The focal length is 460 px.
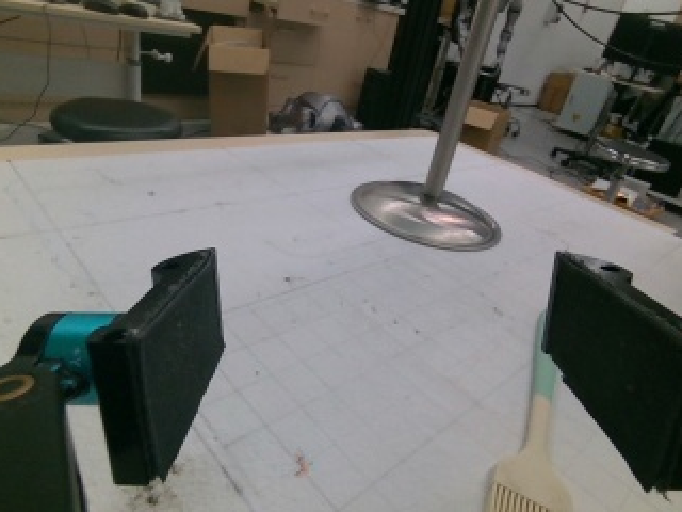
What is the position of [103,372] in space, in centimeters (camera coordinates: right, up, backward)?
(-3.3, -1.6, -6.4)

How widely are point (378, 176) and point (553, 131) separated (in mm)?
4337

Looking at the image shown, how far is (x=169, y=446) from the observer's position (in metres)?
0.072

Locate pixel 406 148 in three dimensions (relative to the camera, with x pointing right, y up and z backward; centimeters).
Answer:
(9.3, 15.4, -66.2)

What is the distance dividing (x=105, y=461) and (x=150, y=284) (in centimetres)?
12.0

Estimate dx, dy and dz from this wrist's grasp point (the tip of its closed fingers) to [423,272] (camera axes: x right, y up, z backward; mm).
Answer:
(53, -5, -236)

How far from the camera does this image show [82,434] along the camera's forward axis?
18.2 cm

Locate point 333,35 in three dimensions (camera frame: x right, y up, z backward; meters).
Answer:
(-0.048, 1.444, -3.018)

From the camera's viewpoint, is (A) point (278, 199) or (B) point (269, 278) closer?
(B) point (269, 278)

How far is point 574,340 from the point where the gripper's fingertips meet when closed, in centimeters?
4.4

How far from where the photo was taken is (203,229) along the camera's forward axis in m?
0.344

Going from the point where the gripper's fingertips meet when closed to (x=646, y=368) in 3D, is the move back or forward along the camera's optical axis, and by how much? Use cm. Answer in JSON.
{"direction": "back", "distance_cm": 4.2}

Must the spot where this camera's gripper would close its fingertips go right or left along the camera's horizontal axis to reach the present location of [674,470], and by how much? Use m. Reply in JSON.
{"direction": "right", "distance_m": 0.040}

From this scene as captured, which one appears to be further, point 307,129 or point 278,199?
point 307,129

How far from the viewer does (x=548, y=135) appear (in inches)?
162.16

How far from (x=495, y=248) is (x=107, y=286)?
0.313 meters

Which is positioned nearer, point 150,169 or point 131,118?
point 150,169

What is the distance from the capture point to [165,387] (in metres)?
0.072

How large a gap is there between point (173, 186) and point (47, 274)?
0.154 metres

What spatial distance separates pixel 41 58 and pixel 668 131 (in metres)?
3.722

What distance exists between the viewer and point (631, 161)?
202.4cm

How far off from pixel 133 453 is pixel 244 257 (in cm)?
25.8

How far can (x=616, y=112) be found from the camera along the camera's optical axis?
362.1 centimetres

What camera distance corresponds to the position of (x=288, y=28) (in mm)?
2784

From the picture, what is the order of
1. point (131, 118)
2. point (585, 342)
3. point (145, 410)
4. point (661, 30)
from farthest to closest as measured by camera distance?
point (661, 30)
point (131, 118)
point (585, 342)
point (145, 410)

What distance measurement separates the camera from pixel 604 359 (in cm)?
8.3

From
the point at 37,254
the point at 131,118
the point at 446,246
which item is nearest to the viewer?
the point at 37,254
